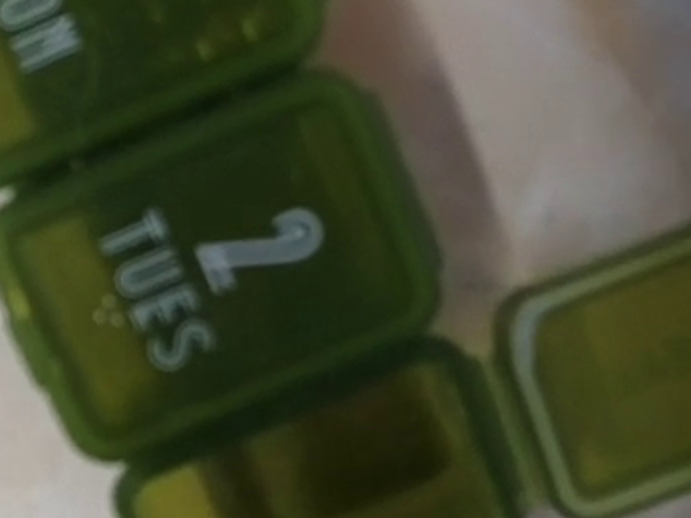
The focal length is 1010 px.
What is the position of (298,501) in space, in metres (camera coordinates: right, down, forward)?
(-0.005, 0.025, 0.102)

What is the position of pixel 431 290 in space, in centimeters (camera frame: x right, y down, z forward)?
(0.8, 0.3, 9.9)

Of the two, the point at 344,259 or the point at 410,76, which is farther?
the point at 410,76

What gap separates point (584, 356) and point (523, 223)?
2.5 centimetres

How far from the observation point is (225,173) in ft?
0.308

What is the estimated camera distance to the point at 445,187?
0.123 meters

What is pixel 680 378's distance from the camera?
0.350ft

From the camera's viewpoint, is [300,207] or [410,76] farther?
[410,76]

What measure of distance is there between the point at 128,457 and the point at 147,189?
27mm

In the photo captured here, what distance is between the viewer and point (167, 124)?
9.4 centimetres

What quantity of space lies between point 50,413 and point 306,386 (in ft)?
0.130

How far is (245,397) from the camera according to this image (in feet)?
0.321

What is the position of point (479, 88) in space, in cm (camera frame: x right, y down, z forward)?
(1.6, -2.1, 12.2)

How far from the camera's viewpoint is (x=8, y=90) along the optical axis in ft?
0.297

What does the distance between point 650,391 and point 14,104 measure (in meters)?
0.071

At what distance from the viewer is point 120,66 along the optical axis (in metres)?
0.092

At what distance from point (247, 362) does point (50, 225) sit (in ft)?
0.075

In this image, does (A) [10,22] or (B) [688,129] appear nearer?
(A) [10,22]

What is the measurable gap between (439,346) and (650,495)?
3.0 centimetres

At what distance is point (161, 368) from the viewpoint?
3.77 inches

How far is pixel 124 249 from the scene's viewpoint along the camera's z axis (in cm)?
9.3
